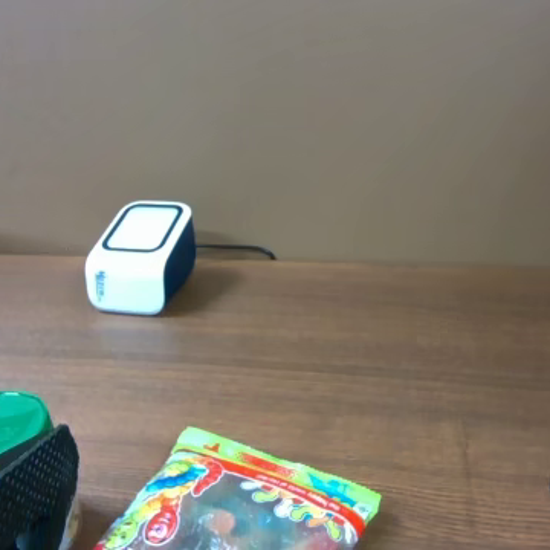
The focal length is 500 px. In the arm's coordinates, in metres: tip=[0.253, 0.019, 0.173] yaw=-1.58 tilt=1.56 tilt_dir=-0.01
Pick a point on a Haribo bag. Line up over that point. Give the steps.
Haribo bag: pixel (243, 504)
Going straight down, the gripper lands: below the image
Error right in the image ≈ -0.040 m
Error up in the image ≈ 0.113 m
Image right, in the arm's axes = (cos(yaw), sin(yaw)) = (cos(-1.58), sin(-1.58)) = (-0.009, -1.000)
Image up, in the arm's axes = (-sin(yaw), cos(yaw)) = (1.000, -0.009)
Move = error right × image right + error up × image up = -0.040 × (-0.009, -1.000) + 0.113 × (1.000, -0.009) = (0.113, 0.039) m
Goal = tip + move = (0.253, 0.019) + (0.113, 0.039) = (0.366, 0.058) m
Length of the move = √(0.113² + 0.039²) = 0.120 m
Already lined up (within 0.02 m)? 0.120 ≥ 0.02, so no
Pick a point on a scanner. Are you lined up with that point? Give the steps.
Scanner: pixel (142, 255)
Going straight down, the gripper lands: below the image
Error right in the image ≈ -0.179 m
Error up in the image ≈ 0.393 m
Image right, in the arm's axes = (cos(yaw), sin(yaw)) = (cos(-1.58), sin(-1.58)) = (-0.009, -1.000)
Image up, in the arm's axes = (-sin(yaw), cos(yaw)) = (1.000, -0.009)
Move = error right × image right + error up × image up = -0.179 × (-0.009, -1.000) + 0.393 × (1.000, -0.009) = (0.395, 0.175) m
Goal = tip + move = (0.253, 0.019) + (0.395, 0.175) = (0.648, 0.194) m
Length of the move = √(0.395² + 0.175²) = 0.432 m
Lined up (within 0.02 m)? 0.432 ≥ 0.02, so no
